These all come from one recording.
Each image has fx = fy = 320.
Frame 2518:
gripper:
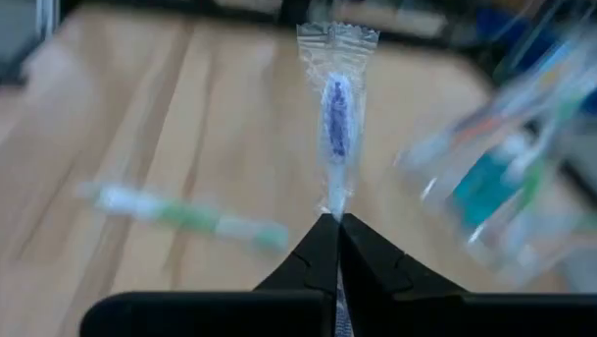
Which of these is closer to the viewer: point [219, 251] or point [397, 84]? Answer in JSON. {"result": "point [219, 251]"}
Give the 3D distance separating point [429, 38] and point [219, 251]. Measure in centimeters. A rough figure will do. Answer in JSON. {"result_cm": 59}
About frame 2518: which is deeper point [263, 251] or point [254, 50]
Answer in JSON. {"result": "point [254, 50]"}
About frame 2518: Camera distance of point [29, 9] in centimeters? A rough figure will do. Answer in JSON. {"result_cm": 47}
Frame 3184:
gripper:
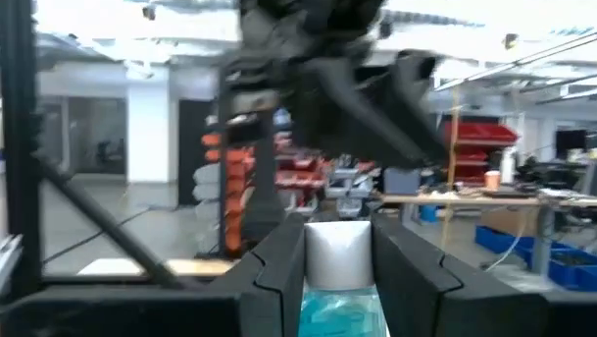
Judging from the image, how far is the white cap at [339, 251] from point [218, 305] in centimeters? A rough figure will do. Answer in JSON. {"result_cm": 6}
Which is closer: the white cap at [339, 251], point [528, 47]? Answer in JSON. {"result": "white cap at [339, 251]"}
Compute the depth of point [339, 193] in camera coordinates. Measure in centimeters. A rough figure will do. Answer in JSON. {"result_cm": 214}
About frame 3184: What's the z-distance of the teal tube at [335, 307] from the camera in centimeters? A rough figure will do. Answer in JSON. {"result_cm": 9}
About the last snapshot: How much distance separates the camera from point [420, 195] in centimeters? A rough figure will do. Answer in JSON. {"result_cm": 215}
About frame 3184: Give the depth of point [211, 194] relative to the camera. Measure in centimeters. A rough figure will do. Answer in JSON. {"result_cm": 263}
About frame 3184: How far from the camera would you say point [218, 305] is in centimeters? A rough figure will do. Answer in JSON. {"result_cm": 3}
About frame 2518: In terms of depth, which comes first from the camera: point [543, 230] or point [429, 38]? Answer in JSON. {"result": "point [543, 230]"}
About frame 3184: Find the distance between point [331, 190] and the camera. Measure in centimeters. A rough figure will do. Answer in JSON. {"result_cm": 215}
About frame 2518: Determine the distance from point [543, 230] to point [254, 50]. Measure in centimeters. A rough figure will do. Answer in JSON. {"result_cm": 46}
